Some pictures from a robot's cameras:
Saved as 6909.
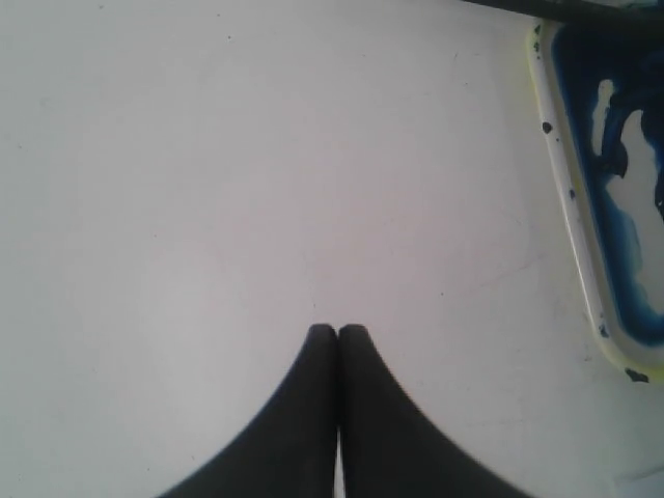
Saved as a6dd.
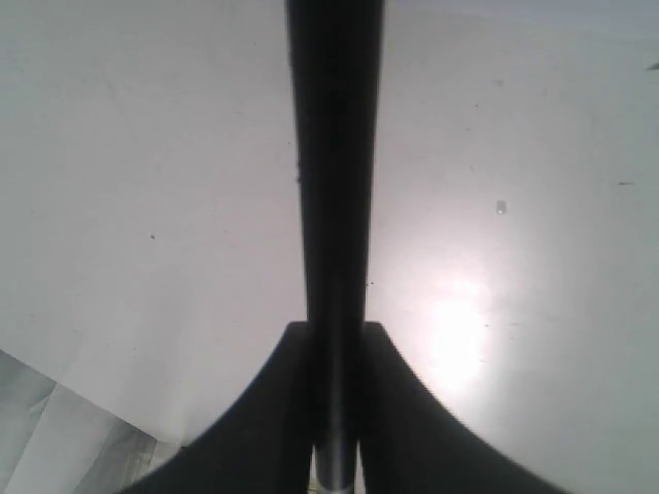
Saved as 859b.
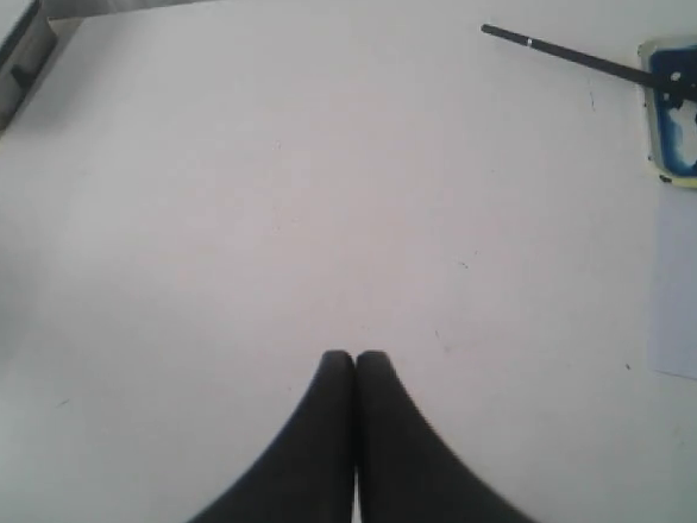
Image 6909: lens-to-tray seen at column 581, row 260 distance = 25 centimeters
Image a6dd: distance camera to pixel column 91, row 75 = 17 centimeters
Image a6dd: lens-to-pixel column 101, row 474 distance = 86 centimeters
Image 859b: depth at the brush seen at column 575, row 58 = 59 centimeters
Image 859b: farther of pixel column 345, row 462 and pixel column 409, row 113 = pixel column 409, row 113
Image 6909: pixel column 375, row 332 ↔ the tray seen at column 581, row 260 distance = 11 centimeters
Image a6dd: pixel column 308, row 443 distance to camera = 10 centimeters
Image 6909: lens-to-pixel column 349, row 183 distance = 27 centimeters
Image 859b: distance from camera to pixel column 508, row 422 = 43 centimeters
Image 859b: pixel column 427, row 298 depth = 50 centimeters
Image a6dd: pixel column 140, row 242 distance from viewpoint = 26 centimeters
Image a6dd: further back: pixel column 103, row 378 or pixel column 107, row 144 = pixel column 103, row 378
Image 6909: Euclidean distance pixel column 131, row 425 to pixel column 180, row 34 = 21 centimeters
